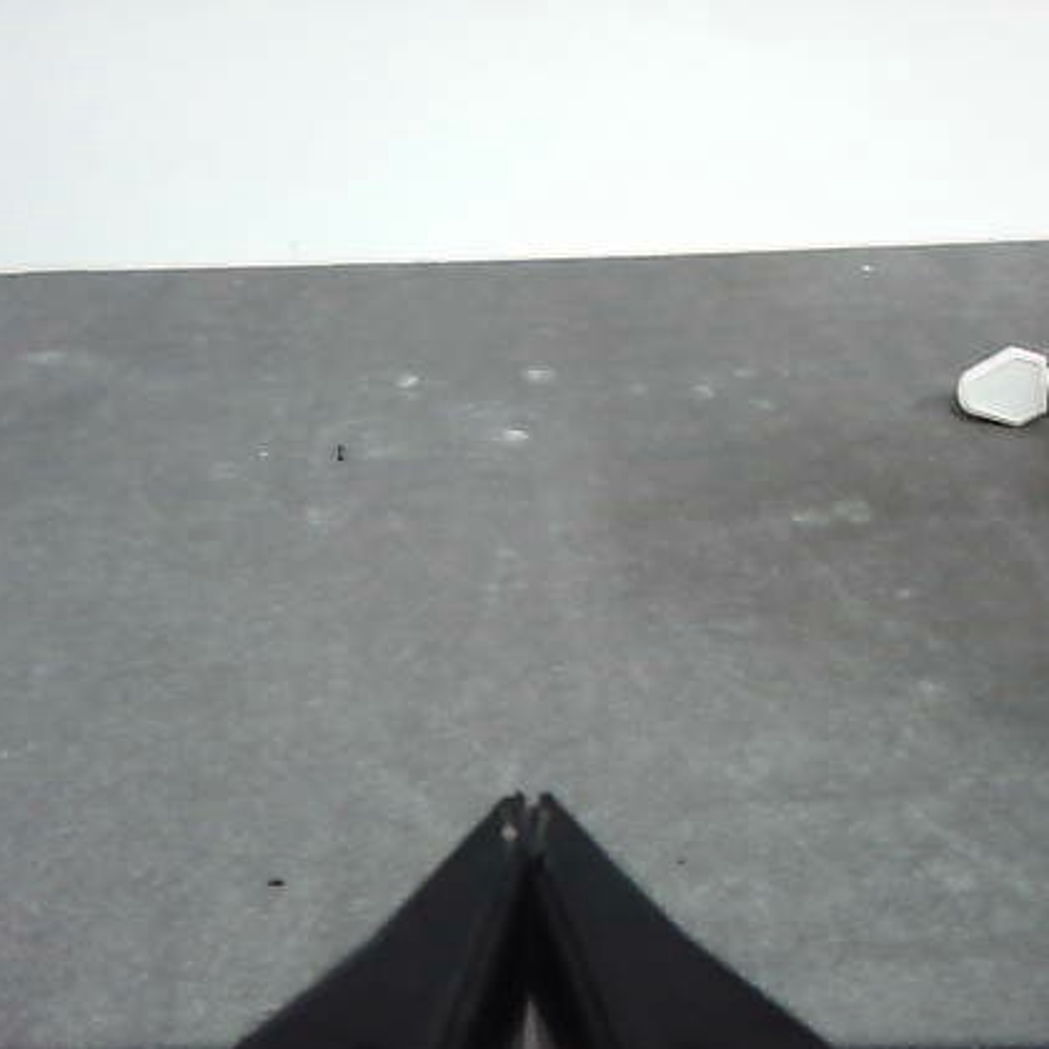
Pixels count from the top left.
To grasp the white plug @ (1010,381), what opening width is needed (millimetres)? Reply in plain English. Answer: The width of the white plug @ (1010,381) is 37 millimetres.
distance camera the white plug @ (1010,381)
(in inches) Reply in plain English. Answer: The white plug @ (1010,381) is at a depth of 19.9 inches.
